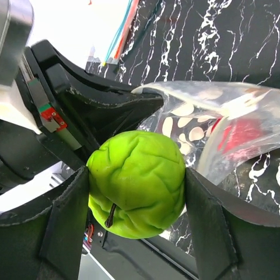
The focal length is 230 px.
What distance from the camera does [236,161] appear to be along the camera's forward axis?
14.49 inches

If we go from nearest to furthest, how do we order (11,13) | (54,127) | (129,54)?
1. (11,13)
2. (54,127)
3. (129,54)

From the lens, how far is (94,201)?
14.0 centimetres

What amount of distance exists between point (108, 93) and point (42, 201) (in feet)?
0.359

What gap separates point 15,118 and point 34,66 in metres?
0.039

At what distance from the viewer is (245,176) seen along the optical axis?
37.5cm

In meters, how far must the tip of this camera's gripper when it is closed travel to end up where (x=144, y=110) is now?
0.081

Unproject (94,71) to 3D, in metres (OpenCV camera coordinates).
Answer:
(-0.159, -0.238, 0.794)

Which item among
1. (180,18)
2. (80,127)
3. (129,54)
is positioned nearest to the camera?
(80,127)

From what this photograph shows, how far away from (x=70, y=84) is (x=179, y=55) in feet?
1.449

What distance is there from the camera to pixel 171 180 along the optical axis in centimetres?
13.0

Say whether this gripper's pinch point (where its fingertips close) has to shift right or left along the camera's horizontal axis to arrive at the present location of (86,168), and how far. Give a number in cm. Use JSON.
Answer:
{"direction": "left", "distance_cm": 3.1}

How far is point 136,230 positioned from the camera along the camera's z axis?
0.133 m

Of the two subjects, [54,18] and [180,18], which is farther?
[54,18]

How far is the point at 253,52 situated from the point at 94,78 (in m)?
0.338

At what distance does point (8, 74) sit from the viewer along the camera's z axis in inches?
4.13

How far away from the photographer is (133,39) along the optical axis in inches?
26.02

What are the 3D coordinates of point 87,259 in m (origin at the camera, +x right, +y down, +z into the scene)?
(-0.151, 0.340, 0.644)

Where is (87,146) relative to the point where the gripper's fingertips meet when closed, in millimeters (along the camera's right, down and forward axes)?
(-38, -16, 22)

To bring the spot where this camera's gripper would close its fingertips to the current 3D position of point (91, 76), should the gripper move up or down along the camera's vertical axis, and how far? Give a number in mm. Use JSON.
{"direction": "up", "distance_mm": 71}

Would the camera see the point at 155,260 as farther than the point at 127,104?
Yes

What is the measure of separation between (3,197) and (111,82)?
80.3cm

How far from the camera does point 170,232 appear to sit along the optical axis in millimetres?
461

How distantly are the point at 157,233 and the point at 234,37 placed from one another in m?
0.423

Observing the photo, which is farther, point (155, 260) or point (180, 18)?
point (180, 18)

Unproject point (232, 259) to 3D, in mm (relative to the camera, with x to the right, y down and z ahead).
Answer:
(30, 38, 72)

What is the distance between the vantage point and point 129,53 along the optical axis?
662 mm
